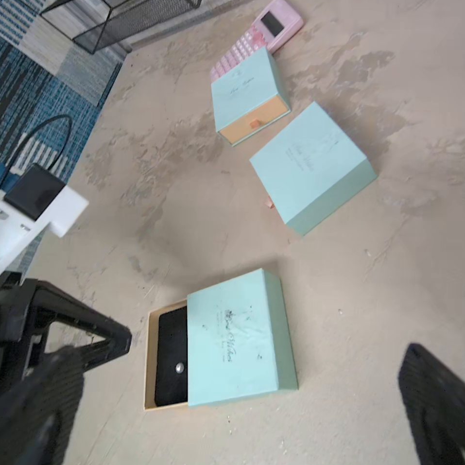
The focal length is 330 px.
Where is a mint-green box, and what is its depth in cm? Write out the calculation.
Position in the image: (310, 164)
Opposite edges: (273, 202), (348, 137)
Apparent span = √((348 − 273)² + (202 − 137)²) = 99 px
Actual span ≈ 9.1 cm
Depth = focal length × actual span / apparent span = 330 × 9.1 / 99 = 30.3 cm
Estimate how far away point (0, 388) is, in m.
0.204
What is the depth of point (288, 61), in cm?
45.5
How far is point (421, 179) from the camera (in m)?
0.291
